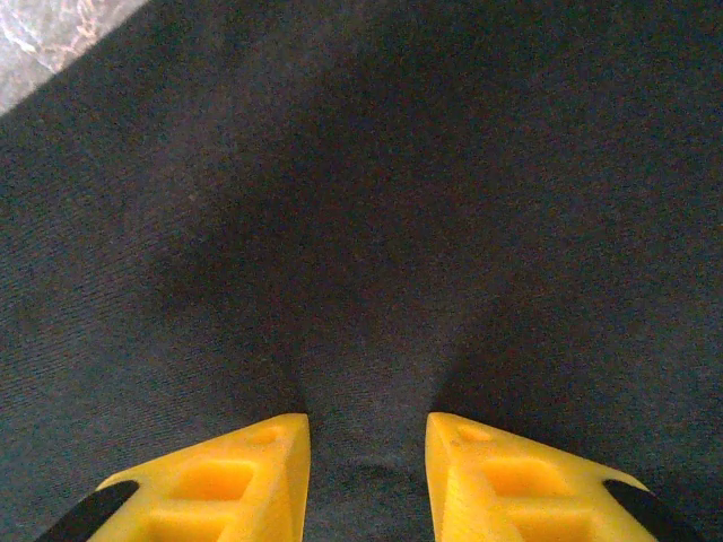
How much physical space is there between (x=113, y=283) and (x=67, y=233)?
0.013 meters

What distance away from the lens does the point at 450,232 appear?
0.074 metres

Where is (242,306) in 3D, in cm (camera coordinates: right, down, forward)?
(-2.5, 0.8, 8.7)

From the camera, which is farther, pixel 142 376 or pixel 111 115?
pixel 142 376

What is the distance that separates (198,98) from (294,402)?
64 millimetres

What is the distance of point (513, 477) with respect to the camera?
0.233ft

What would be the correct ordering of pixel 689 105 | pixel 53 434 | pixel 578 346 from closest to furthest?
pixel 689 105, pixel 578 346, pixel 53 434

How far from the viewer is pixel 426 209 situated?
7.3cm

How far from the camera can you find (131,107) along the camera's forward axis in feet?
0.235

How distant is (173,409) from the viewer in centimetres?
10.4

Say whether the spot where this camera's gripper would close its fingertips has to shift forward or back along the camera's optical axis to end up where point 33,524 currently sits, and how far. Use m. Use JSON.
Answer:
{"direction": "forward", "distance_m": 0.042}

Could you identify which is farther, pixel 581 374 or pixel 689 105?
pixel 581 374

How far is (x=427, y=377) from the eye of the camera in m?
0.089

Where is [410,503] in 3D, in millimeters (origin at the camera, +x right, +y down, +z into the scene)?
(11, 58, 109)

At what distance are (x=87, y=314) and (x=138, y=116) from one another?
0.154 ft

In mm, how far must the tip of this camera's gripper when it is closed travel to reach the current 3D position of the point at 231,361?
33

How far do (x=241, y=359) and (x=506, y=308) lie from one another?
5.5cm

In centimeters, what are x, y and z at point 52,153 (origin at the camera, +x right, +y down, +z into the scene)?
(-5.6, -2.0, 7.8)

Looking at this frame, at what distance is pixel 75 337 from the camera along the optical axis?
0.098 metres

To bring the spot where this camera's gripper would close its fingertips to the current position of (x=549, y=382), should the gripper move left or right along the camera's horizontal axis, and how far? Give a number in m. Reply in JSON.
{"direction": "right", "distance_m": 0.035}

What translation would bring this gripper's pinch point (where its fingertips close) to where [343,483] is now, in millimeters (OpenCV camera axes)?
(-6, 18, 15)

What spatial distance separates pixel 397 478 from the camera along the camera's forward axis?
105mm

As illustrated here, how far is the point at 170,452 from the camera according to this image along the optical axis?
0.112 m

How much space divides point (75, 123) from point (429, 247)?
0.064 metres

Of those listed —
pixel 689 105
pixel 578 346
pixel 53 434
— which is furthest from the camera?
pixel 53 434

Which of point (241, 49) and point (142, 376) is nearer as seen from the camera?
point (241, 49)

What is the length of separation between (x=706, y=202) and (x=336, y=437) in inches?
3.31
